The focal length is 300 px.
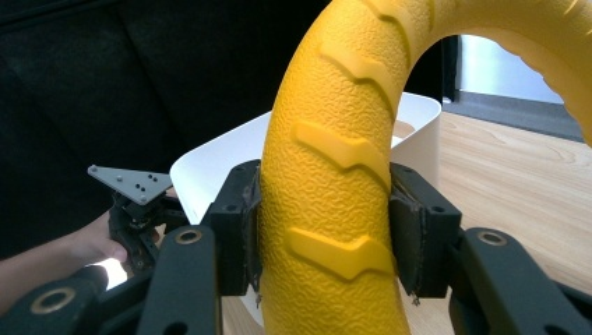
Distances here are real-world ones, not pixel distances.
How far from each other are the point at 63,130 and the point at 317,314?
129.9 centimetres

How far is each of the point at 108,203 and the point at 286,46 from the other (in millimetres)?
1023

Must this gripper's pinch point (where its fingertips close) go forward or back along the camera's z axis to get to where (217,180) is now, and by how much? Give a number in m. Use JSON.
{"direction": "forward", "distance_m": 0.259}

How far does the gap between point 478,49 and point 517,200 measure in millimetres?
1558

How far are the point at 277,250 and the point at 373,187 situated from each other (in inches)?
1.21

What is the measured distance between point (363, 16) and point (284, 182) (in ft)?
0.174

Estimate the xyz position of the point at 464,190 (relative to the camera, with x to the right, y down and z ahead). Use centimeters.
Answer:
(22.0, 2.9, 39.1)

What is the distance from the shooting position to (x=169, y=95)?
3.980 ft

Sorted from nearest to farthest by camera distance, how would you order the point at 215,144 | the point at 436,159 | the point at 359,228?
1. the point at 359,228
2. the point at 436,159
3. the point at 215,144

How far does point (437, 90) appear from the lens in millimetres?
1394

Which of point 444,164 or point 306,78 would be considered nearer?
point 306,78

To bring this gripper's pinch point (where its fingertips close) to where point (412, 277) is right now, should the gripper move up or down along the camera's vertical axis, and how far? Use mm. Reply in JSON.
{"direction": "down", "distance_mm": 20}

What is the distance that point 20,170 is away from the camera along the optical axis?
3.446ft

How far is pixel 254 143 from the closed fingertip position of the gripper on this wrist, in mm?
287

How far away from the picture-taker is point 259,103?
56.61 inches

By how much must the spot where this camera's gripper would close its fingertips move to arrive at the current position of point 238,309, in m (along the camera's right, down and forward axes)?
(-0.072, 0.149, 0.224)

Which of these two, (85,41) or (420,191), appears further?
(85,41)

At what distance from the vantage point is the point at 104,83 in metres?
1.077

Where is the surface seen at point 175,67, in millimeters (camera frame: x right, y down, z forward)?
(-470, -396, 1187)

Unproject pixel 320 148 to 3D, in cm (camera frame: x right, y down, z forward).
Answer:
(0.7, -0.5, 8.0)

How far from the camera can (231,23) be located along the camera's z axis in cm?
123.1

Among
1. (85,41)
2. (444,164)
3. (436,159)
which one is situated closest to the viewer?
(436,159)

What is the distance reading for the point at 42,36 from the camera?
0.943m

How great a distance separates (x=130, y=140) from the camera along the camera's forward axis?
1190 millimetres

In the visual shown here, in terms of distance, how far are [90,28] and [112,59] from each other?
0.356 feet

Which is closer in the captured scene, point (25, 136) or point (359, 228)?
point (359, 228)

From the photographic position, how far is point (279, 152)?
85 mm
